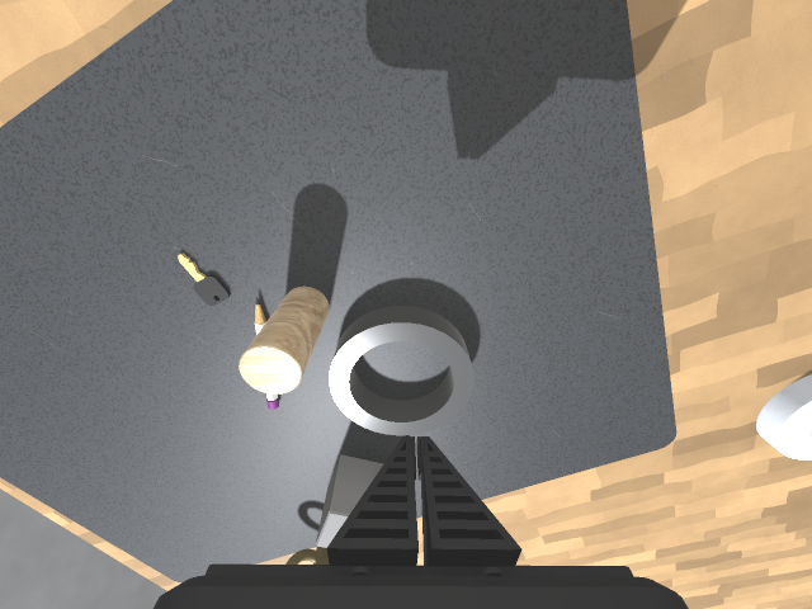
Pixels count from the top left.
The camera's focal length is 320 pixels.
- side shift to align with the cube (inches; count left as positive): +2.2
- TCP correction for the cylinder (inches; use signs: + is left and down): (+2.5, -0.7)
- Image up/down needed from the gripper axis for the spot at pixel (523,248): up
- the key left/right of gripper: left
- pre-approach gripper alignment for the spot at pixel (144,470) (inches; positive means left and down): (+10.0, +6.8)
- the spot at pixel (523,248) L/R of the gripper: right
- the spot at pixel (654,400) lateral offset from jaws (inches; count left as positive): -8.3
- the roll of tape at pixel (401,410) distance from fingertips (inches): 5.1
